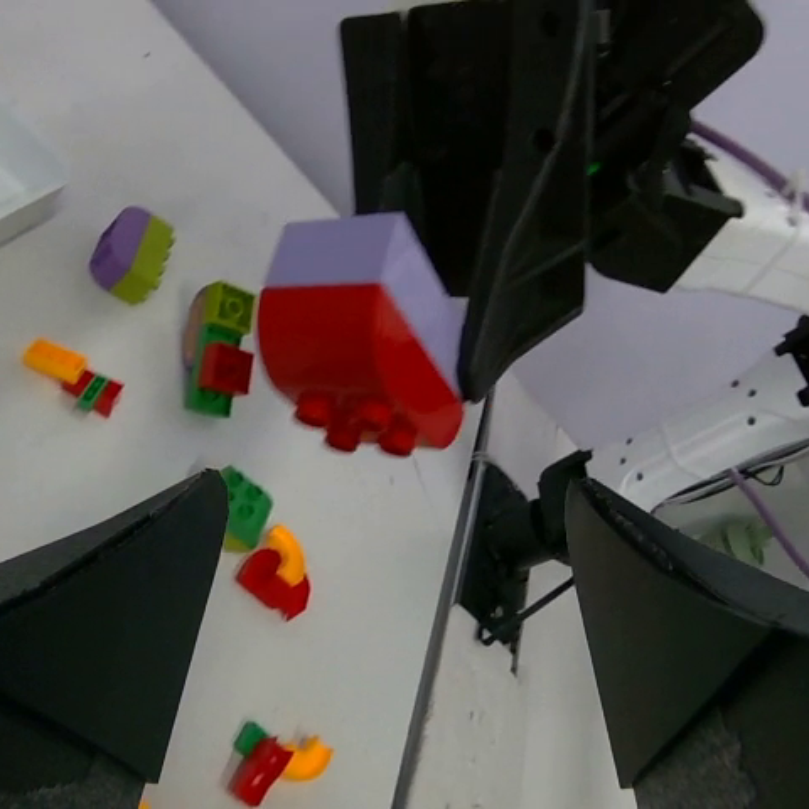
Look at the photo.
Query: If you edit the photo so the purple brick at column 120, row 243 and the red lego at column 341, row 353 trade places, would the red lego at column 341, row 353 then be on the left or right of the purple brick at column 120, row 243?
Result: left
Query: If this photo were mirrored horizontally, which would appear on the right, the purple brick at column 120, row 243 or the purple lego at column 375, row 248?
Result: the purple brick
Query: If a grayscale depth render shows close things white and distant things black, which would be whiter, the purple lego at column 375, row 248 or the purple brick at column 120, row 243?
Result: the purple lego
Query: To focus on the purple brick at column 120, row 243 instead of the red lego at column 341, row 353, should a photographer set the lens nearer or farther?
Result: farther
